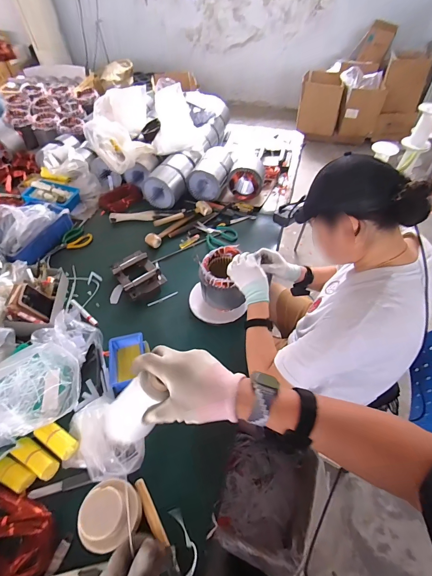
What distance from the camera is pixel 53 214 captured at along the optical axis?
1.190m

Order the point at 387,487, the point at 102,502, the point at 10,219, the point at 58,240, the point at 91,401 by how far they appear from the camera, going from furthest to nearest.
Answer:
the point at 58,240 > the point at 10,219 > the point at 91,401 > the point at 102,502 > the point at 387,487

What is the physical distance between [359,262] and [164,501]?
27.92 inches

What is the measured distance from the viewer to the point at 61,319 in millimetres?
824

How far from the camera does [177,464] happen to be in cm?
71.4

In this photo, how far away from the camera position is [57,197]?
4.243 feet

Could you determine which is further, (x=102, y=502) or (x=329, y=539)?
(x=329, y=539)

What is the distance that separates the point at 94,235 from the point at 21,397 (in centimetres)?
72.2

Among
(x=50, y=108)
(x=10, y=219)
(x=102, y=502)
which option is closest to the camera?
(x=102, y=502)

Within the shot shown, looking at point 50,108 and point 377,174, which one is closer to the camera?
point 377,174

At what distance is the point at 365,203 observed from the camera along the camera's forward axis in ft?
2.064

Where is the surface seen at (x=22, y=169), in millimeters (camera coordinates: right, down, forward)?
(-982, -600, 1509)

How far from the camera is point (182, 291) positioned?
1.060m

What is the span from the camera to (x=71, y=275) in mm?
1106

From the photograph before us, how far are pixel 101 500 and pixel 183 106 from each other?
1555mm

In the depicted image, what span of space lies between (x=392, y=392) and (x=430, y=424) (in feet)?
0.456

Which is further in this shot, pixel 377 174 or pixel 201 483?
pixel 201 483

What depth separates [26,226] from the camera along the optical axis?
1123 mm

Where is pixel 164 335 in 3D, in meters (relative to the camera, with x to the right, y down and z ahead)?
(-0.154, 0.143, 0.900)

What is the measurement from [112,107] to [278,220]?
1223 mm

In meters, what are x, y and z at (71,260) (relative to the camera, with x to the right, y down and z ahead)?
(-0.565, -0.109, 1.162)

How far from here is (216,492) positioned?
70.1cm

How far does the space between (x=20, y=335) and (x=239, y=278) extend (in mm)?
674
